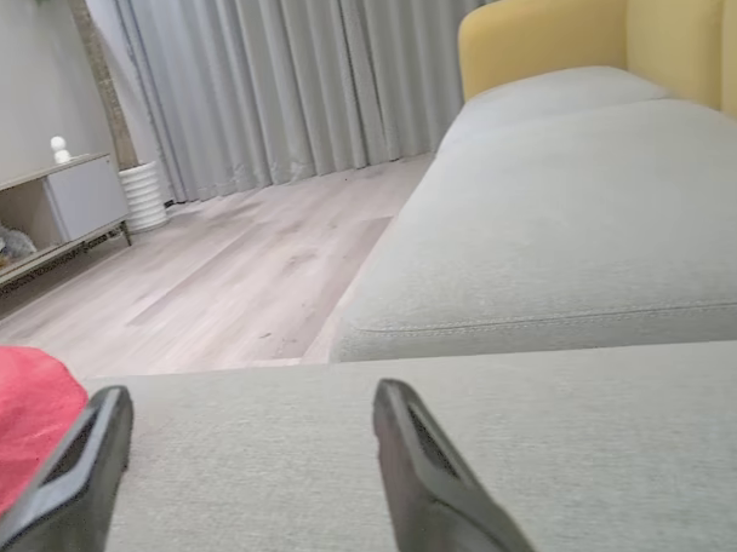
Taking depth into account, what's the distance between the spot at pixel [323, 202] and the spot at pixel [308, 317]?
Answer: 4.8 feet
Work out how much farther the spot at pixel [308, 317] lies from the camera than the spot at pixel [660, 521] does.
Answer: 4.4 feet
How far off is the spot at pixel [489, 137] from whoever took this picture?
Answer: 4.5 feet
Is it the case that the spot at pixel [215, 335] lies farther from the camera than the spot at pixel [323, 202]? Return a boolean.
Answer: false
Give me the depth of the spot at pixel [136, 352].
Answer: 5.2 feet
Find the depth of the spot at pixel [733, 489].
Answer: 0.9 feet
how far is it the spot at pixel [660, 521] to the spot at pixel [489, 137]
Answer: 4.0 feet
The spot at pixel [215, 335] from the spot at pixel [136, 352], distance?
Answer: 0.8 feet
